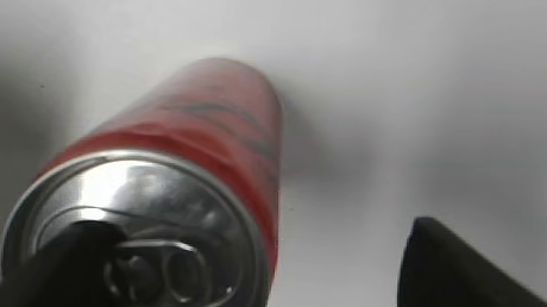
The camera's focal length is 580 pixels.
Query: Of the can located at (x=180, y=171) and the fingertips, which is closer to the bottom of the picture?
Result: The fingertips are closer to the bottom edge than the can located at (x=180, y=171).
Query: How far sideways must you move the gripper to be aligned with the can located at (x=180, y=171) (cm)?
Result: 1.5 cm left to line up with the can.
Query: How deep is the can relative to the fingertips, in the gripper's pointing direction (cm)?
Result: Roughly 0.7 cm ahead of the tips.
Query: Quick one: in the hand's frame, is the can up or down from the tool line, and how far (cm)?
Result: About 2.0 cm up.
